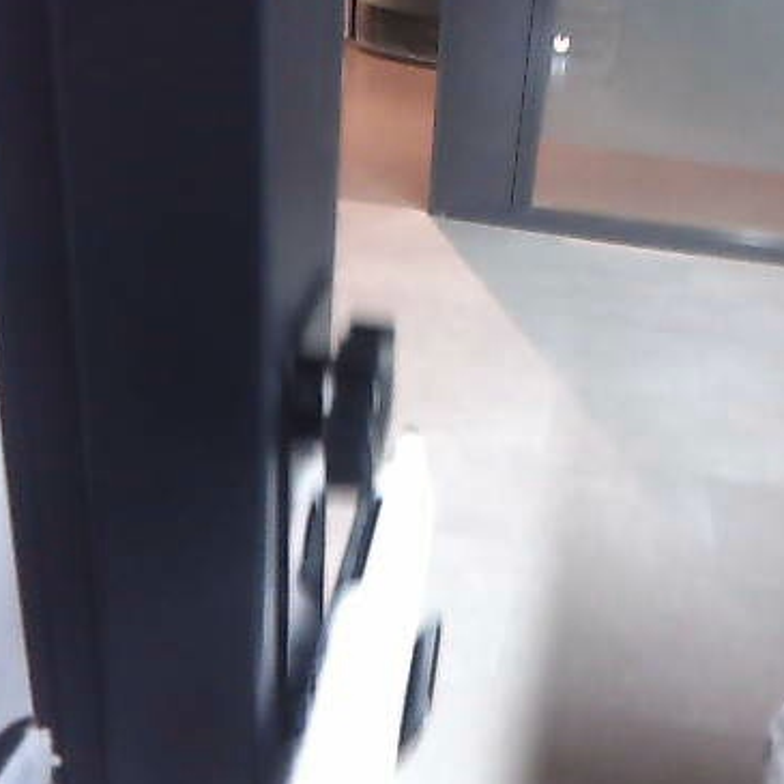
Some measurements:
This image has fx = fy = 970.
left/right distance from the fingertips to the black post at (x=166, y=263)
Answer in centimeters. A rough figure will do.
3 centimetres left

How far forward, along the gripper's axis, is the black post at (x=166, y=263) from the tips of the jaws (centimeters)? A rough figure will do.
About 3 centimetres

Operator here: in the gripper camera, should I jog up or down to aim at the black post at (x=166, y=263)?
Up

